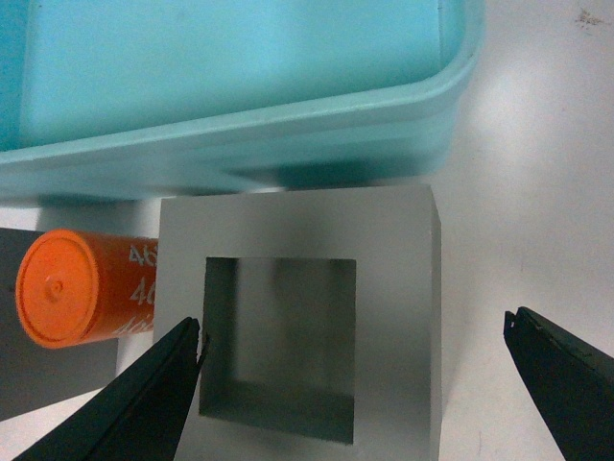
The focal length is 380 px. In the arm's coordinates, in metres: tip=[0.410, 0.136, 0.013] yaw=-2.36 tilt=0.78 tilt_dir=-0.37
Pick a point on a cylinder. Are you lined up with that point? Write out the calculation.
Cylinder: at (86, 283)
Where the gripper would land, going straight down: (343, 320)
Gap right in the image ≈ -0.101 m
Gap up in the image ≈ 0.010 m
Image right, in the arm's axes = (cos(yaw), sin(yaw)) = (cos(-2.36), sin(-2.36)) = (-0.710, -0.704)
Image up, in the arm's axes = (-sin(yaw), cos(yaw)) = (0.704, -0.710)
Move = gap right * image right + gap up * image up = -0.101 * (-0.710, -0.704) + 0.010 * (0.704, -0.710) = (0.079, 0.064) m
Target = tip + move = (0.410, 0.136) + (0.079, 0.064) = (0.489, 0.200) m
Length of the move = sqrt(0.079^2 + 0.064^2) = 0.102 m
Lined up (within 0.02 m)? 0.102 >= 0.02, so no
